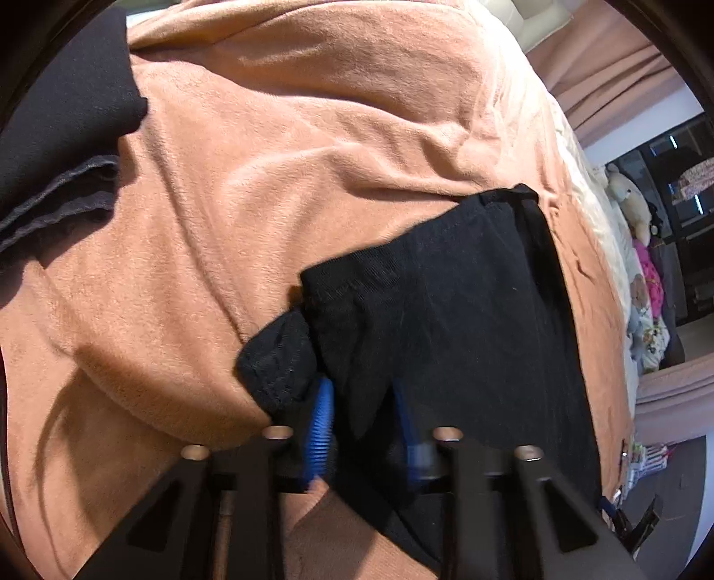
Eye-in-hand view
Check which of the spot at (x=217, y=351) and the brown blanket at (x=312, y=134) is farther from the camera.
The brown blanket at (x=312, y=134).

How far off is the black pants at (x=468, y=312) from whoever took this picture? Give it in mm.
158 mm.

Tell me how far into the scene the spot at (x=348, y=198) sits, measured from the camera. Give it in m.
0.148 m.

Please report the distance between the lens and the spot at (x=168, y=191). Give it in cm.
9.1 cm.

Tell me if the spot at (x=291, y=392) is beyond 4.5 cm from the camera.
Yes.

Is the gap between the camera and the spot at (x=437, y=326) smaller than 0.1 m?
No.

